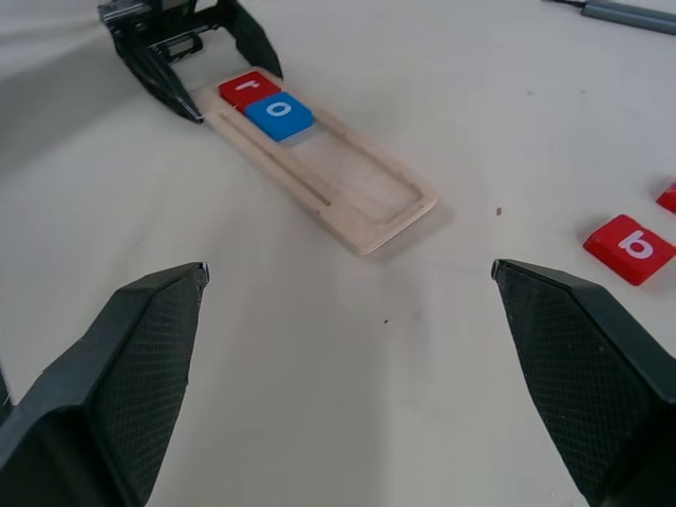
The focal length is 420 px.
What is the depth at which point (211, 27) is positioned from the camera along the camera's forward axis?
307 mm

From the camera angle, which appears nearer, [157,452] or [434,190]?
[157,452]

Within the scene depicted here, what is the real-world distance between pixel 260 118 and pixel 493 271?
20.0cm

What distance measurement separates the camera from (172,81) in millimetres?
261

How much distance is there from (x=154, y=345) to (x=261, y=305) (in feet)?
0.38

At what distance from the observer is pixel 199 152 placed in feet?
0.83

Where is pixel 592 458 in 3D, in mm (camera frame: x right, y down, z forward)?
(42, 33, 67)

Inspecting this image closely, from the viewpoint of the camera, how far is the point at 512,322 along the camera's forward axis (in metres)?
0.10

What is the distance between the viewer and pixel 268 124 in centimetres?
26.4

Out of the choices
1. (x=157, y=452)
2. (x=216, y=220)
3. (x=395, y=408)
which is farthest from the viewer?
(x=216, y=220)

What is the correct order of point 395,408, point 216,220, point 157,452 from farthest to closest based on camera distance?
1. point 216,220
2. point 395,408
3. point 157,452

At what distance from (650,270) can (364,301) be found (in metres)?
0.14

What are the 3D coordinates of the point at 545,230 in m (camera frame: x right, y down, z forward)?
(0.111, -0.012, 0.216)

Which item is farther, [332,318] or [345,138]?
[345,138]

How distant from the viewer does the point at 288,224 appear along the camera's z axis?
22.0 centimetres

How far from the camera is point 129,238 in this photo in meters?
0.21

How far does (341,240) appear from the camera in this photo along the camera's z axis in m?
0.21

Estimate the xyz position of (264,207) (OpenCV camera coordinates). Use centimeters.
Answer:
(-3.7, -2.5, 22.7)

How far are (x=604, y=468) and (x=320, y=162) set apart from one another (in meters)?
0.21

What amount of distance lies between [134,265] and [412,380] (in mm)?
139

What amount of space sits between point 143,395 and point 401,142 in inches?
9.03

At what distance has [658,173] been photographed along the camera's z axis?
9.67 inches
